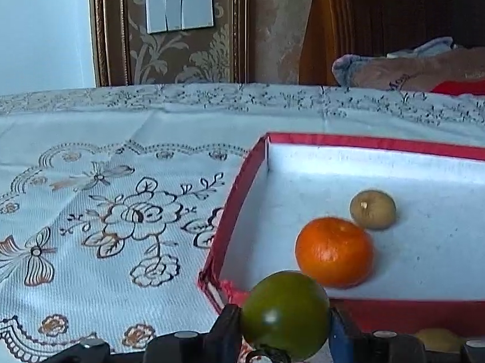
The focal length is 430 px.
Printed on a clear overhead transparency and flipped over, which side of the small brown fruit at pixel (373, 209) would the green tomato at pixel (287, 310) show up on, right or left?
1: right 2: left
1: right
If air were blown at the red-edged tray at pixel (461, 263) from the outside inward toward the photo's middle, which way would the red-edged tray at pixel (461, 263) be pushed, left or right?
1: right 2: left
2: left
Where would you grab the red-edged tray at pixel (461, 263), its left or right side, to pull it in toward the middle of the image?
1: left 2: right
1: left
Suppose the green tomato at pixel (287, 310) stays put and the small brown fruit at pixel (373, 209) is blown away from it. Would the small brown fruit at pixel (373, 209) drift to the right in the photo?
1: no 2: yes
2: yes
